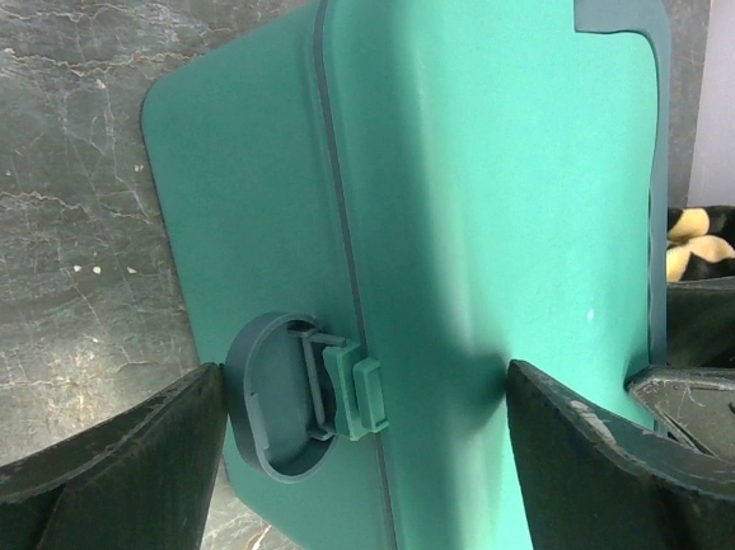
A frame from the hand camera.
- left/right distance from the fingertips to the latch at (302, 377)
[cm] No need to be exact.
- left: 2 centimetres
